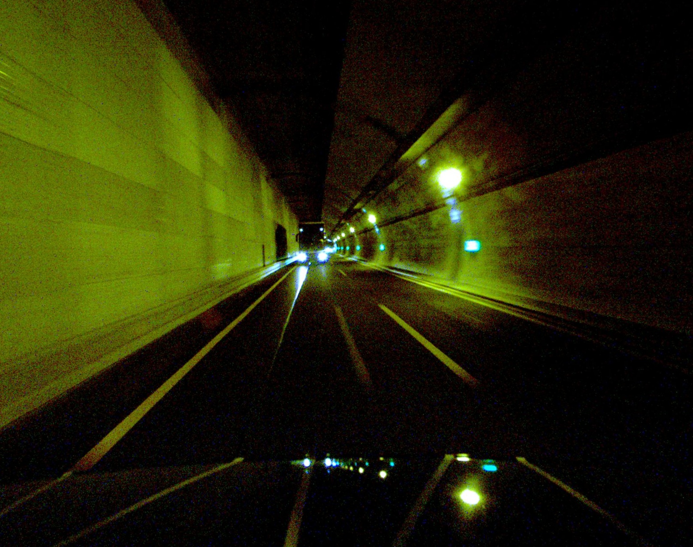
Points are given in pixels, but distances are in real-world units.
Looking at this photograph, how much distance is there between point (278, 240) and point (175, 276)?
28.7 meters

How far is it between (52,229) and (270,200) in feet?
98.0

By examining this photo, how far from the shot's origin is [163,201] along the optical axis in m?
9.78

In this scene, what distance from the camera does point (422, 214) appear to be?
20.8 meters

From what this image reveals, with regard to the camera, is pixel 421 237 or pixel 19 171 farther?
pixel 421 237

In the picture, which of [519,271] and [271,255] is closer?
[519,271]

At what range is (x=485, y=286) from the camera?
13.5 metres

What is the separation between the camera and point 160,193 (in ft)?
31.5

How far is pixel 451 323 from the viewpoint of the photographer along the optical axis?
865cm

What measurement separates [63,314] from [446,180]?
13.1 meters

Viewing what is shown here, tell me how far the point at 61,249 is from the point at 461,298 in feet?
33.5

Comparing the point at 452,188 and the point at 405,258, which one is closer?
the point at 452,188

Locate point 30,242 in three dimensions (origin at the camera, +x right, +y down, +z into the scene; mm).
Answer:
(-4167, -414, 5008)

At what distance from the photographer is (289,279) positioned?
21007 millimetres

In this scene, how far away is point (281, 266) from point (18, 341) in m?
27.7

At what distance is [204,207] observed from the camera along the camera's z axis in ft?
44.5

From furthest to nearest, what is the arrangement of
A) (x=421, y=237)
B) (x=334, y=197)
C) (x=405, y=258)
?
(x=334, y=197) > (x=405, y=258) > (x=421, y=237)

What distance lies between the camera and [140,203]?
27.9 feet

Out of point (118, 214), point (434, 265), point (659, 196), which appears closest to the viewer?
point (659, 196)

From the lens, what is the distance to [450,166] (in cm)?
1428

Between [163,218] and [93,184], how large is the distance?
318 cm

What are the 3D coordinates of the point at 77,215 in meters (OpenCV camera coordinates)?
(-4.28, -0.92, 6.10)

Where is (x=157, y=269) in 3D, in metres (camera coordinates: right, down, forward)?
(-4.47, -0.09, 9.30)
